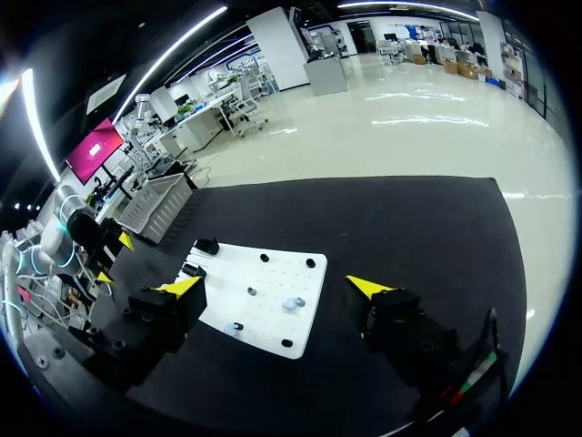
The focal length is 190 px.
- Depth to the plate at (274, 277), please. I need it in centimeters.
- Somewhere near 28.7 cm.
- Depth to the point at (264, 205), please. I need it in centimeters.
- Somewhere near 41.5 cm.
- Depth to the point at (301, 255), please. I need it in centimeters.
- Somewhere near 29.6 cm.
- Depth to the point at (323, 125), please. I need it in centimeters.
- Somewhere near 229.0 cm.
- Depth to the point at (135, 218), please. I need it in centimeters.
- Somewhere near 65.8 cm.
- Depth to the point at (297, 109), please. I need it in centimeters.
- Somewhere near 307.4 cm.
